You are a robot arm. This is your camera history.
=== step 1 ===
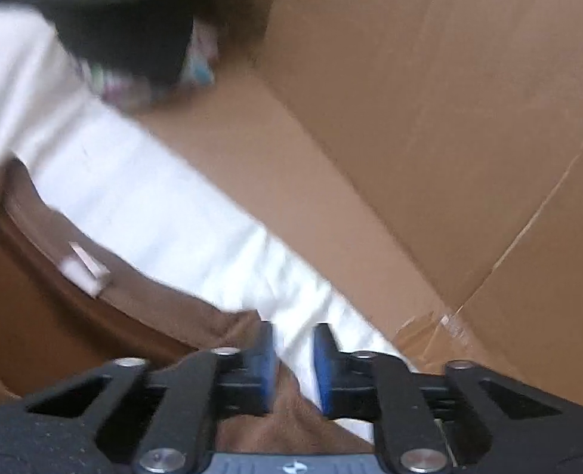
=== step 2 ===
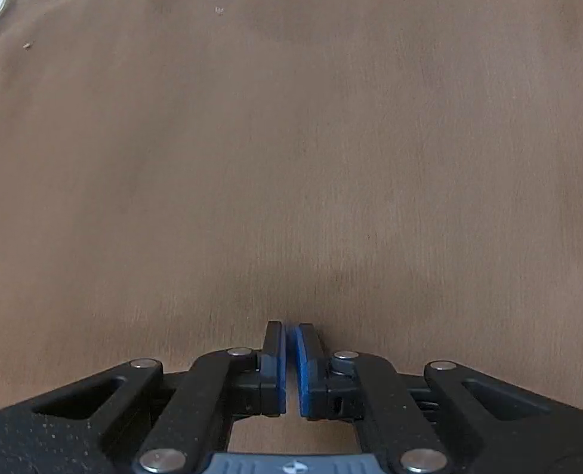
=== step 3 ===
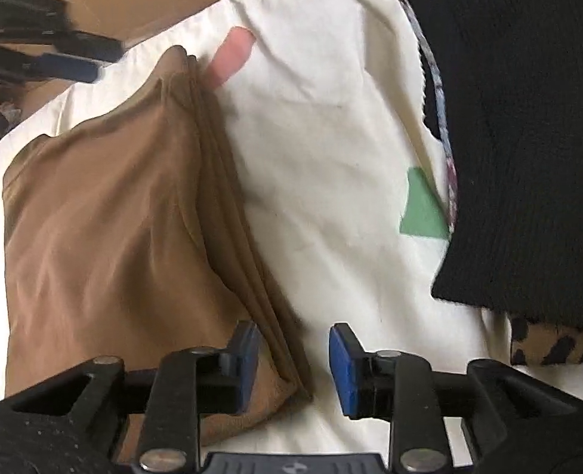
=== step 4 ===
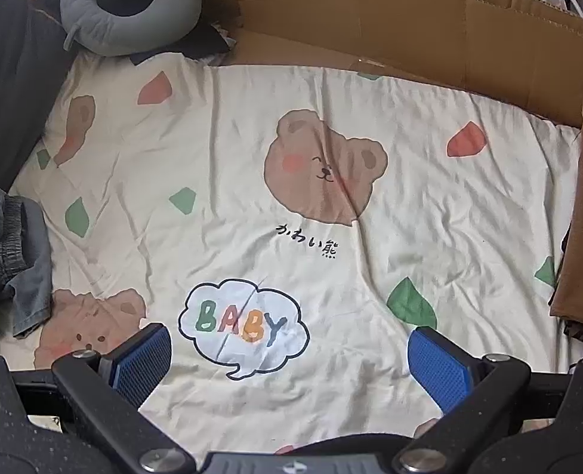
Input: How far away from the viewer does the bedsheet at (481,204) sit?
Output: ~0.607 m
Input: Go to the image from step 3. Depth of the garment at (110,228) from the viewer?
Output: ~0.337 m
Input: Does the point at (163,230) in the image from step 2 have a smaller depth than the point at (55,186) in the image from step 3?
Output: yes
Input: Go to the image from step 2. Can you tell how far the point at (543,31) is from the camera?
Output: ~0.169 m
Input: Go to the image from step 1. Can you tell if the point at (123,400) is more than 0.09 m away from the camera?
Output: no
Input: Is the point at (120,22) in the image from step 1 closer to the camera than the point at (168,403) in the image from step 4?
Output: yes
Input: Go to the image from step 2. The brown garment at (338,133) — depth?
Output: ~0.182 m
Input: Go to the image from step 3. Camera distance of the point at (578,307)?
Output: ~0.139 m
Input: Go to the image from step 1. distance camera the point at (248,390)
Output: ~0.089 m
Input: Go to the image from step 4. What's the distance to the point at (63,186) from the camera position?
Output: ~0.770 m
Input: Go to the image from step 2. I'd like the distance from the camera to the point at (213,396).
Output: ~0.077 m
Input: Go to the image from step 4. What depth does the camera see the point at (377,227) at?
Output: ~0.626 m
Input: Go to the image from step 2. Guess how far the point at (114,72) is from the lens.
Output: ~0.231 m
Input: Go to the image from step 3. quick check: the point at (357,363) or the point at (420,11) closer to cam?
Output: the point at (357,363)
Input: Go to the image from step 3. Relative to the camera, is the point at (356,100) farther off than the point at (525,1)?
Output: yes
